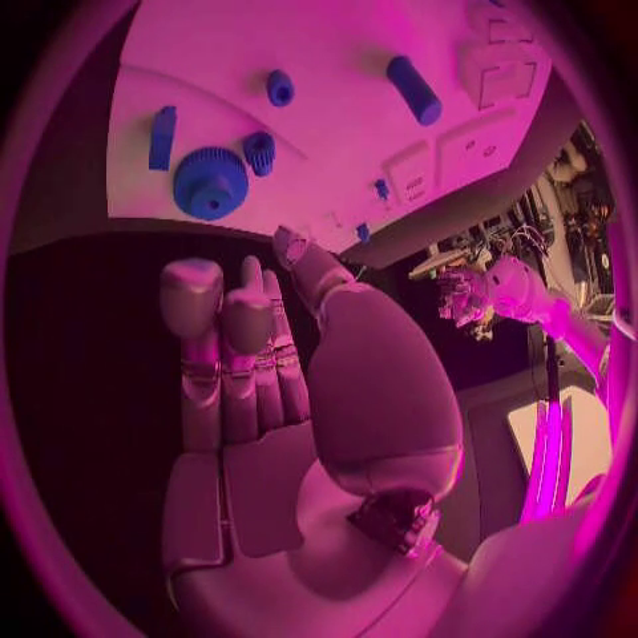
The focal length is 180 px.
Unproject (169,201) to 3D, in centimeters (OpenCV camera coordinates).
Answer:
(-11.8, -7.6, 10.5)

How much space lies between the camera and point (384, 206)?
0.236 meters

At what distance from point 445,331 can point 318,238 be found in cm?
280.1

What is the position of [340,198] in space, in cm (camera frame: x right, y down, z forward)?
(3.1, -11.5, 19.5)

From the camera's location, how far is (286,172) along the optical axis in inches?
5.28

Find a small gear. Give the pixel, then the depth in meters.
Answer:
(259, 149), 0.096 meters

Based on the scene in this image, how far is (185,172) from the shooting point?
0.086 metres

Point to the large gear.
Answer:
[212,181]

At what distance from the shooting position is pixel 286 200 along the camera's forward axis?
0.559 ft

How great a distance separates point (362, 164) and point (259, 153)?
0.335ft

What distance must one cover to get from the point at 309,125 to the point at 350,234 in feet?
0.706

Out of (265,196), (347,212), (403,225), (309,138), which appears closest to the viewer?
(309,138)

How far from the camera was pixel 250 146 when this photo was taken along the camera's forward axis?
0.095 meters

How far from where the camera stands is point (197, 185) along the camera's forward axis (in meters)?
0.097

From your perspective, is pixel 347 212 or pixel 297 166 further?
pixel 347 212

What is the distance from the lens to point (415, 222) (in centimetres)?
32.8

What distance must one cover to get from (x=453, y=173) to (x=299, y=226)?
9.04 inches

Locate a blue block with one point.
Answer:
(162, 137)

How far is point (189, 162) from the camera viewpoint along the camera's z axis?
84 millimetres
